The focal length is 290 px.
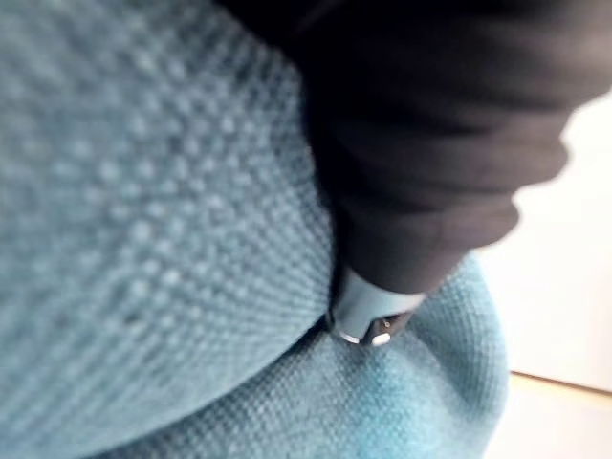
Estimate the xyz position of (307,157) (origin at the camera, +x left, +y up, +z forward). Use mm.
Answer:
(1, 18, 64)

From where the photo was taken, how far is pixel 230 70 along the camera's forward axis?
1.92 inches

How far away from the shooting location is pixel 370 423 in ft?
0.28

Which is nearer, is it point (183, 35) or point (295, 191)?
point (183, 35)

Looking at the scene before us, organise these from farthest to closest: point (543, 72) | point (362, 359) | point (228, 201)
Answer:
point (362, 359) > point (228, 201) > point (543, 72)

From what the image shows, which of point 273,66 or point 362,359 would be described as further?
point 362,359

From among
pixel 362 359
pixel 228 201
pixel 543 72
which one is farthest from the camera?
pixel 362 359

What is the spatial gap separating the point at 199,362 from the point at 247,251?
2.5 centimetres

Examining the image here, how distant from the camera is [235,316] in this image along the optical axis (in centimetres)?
6.3

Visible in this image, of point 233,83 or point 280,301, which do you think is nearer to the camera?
point 233,83

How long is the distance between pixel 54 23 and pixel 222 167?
0.03m

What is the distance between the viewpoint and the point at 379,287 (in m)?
0.07

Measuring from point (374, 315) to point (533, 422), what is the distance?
3.113 ft

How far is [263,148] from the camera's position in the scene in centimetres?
5.7

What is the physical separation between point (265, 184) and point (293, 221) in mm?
12

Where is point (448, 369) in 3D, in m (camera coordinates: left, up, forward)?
(-0.044, -0.042, 0.093)

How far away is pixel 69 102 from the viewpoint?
3.9cm

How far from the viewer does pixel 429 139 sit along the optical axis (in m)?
0.05

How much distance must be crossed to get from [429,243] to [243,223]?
0.04 m

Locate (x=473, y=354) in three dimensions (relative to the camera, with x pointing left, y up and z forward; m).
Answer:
(-0.048, -0.034, 0.085)

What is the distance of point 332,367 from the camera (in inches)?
3.33

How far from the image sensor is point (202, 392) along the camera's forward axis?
2.58 inches
